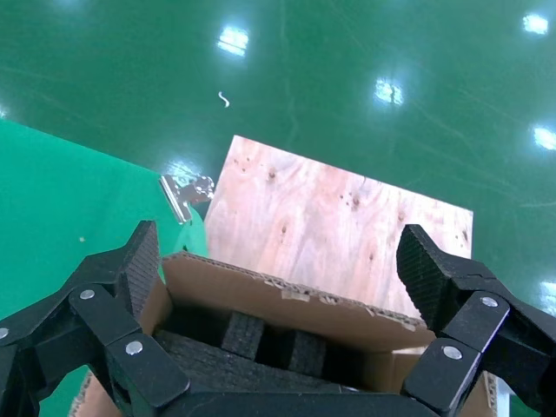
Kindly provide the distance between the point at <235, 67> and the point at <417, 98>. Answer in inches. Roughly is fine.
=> 13
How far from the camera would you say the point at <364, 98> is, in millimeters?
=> 662
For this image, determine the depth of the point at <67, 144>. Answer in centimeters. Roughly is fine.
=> 53
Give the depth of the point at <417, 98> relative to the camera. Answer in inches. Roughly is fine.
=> 27
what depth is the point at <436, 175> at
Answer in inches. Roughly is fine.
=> 25
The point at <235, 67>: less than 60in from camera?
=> yes
